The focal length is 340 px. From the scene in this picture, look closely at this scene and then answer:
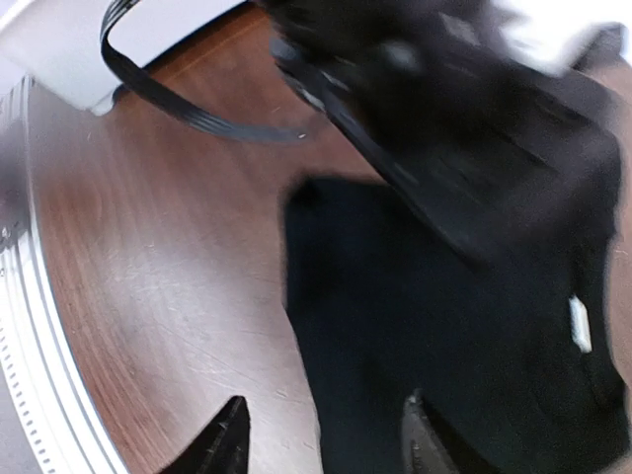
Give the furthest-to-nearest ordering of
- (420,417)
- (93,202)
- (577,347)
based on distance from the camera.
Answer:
1. (93,202)
2. (577,347)
3. (420,417)

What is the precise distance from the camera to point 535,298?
19.6cm

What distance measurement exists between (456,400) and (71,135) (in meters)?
0.46

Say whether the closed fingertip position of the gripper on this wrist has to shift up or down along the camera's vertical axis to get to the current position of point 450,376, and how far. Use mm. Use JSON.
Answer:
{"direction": "down", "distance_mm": 38}

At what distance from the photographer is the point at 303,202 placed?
0.25 meters

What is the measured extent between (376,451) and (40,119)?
1.752 feet

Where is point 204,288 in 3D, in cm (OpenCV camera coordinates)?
(-8.8, 4.1, 24.3)

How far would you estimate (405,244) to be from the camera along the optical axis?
0.23 m

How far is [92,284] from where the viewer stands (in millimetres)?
254

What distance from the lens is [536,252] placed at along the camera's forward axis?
0.20 m

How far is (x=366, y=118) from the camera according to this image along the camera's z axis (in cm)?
8.3

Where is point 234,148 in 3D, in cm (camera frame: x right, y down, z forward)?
(-7.3, -7.3, 27.1)

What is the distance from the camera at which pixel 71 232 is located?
0.889 feet

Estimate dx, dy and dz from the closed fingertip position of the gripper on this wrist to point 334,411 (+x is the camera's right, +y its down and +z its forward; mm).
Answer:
(7, 65, 114)

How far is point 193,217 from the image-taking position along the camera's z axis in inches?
10.19

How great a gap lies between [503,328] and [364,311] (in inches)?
3.77

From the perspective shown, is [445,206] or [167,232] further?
[167,232]

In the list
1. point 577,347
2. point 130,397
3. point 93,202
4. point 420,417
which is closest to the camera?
point 420,417

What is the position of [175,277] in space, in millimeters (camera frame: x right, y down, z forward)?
(-115, 34, 247)

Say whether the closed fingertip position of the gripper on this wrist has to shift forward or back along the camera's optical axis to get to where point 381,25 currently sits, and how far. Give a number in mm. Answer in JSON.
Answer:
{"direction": "back", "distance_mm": 35}

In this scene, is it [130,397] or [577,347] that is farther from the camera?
[130,397]

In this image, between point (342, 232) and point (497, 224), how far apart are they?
167 millimetres

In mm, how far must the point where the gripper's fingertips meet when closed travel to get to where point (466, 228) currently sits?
67

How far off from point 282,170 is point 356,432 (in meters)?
0.20

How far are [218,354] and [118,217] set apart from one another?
155 millimetres

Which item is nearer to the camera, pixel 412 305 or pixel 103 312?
pixel 412 305

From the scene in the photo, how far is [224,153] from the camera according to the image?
0.889 ft
